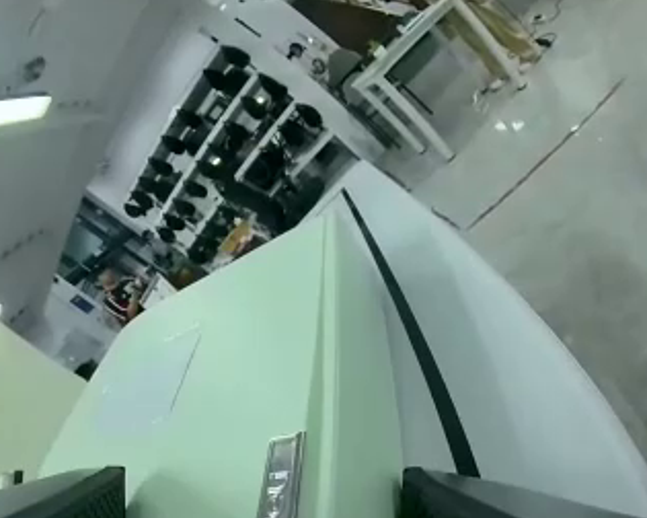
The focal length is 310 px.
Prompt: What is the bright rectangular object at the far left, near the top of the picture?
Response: It is a lit ceiling light.

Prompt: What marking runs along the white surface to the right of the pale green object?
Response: A long black stripe runs along it.

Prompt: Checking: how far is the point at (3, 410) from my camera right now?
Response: Depth: 0.25 m.

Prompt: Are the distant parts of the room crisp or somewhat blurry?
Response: The distant parts of the room look somewhat blurry.

